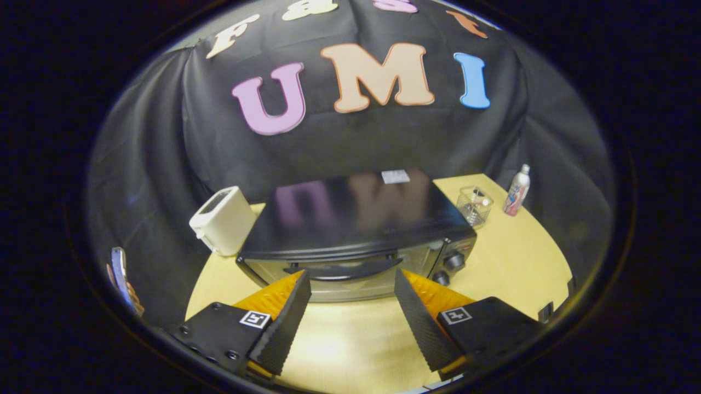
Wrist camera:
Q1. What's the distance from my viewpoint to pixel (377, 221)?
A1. about 23.8 centimeters

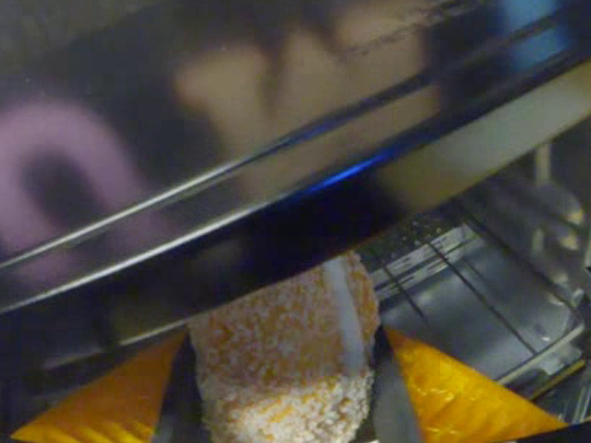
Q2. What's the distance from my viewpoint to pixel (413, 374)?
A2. about 11.7 centimeters

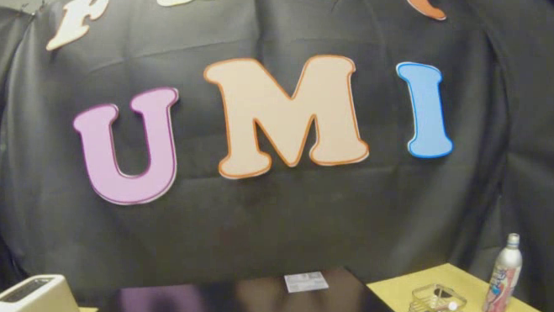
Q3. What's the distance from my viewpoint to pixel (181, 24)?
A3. about 65.3 centimeters

